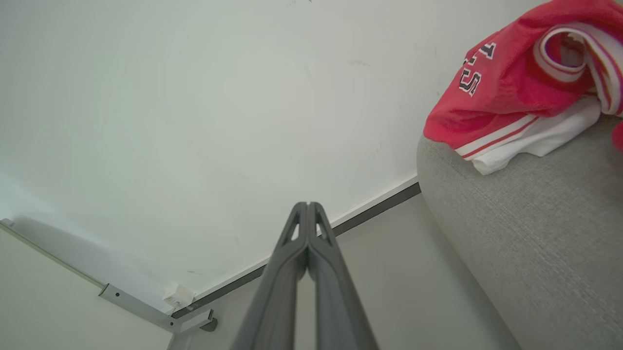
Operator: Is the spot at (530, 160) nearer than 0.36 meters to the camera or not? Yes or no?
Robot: yes
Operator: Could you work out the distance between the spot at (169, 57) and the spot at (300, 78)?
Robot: roughly 0.292 meters
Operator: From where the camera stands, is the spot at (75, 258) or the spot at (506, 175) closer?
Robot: the spot at (506, 175)
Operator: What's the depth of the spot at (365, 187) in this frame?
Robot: roughly 0.721 meters
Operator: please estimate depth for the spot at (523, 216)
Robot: roughly 0.204 meters
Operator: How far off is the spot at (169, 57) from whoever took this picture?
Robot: roughly 0.542 meters
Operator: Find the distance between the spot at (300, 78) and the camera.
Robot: roughly 0.570 meters
